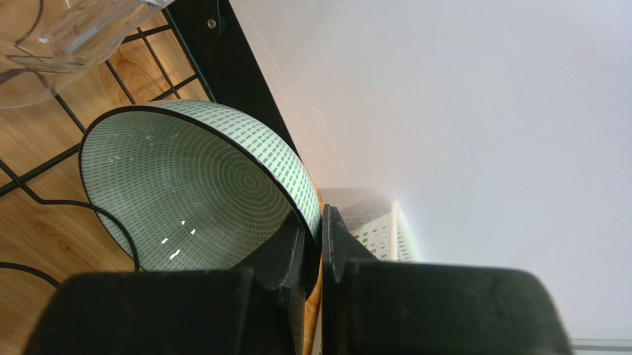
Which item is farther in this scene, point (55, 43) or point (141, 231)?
point (141, 231)

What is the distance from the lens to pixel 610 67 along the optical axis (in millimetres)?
290

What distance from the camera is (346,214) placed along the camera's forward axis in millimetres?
484

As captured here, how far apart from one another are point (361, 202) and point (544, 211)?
9.32 inches

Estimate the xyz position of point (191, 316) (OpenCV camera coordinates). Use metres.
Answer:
(-0.012, 0.014, 0.031)

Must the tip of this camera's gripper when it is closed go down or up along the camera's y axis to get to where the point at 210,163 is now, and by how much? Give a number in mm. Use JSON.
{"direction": "up", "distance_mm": 24}

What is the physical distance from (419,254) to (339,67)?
330mm

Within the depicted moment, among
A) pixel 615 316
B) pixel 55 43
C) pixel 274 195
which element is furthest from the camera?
pixel 615 316

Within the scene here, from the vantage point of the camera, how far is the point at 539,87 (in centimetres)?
31.2

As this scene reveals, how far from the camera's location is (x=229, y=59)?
230 mm

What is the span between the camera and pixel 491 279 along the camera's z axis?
0.03 meters

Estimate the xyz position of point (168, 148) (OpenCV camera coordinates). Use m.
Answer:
(-0.068, -0.013, 0.149)

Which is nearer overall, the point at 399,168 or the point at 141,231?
the point at 141,231

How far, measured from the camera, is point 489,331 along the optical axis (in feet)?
0.10

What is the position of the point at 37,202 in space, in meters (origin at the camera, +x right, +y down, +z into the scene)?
(-0.130, 0.012, 0.149)

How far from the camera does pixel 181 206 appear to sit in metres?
0.17

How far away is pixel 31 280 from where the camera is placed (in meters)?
0.14

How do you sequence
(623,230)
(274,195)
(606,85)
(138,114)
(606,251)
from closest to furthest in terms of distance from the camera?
(138,114), (274,195), (606,85), (623,230), (606,251)

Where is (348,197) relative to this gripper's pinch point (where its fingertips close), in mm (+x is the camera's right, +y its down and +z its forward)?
(53, 13, 311)

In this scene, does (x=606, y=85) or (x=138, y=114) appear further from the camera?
(x=606, y=85)

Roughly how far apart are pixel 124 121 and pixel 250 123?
0.05 metres

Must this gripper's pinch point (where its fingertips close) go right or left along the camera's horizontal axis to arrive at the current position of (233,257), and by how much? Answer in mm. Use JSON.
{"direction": "left", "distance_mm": 42}

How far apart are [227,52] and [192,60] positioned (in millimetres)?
32

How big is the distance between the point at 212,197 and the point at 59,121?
0.290ft

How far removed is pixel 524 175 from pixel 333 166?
0.766 feet

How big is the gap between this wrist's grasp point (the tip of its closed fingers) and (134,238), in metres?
0.09

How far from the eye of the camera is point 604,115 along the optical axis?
318 mm
